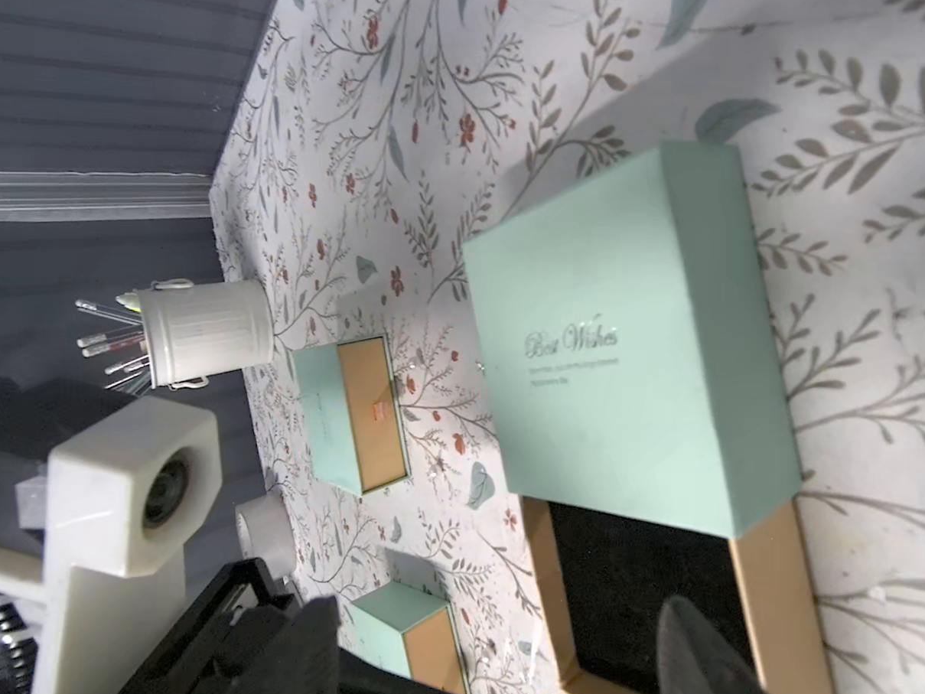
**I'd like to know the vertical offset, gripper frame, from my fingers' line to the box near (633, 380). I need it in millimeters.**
up by 14 mm

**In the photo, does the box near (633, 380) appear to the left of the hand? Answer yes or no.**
no

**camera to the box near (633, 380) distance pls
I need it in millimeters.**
142 mm

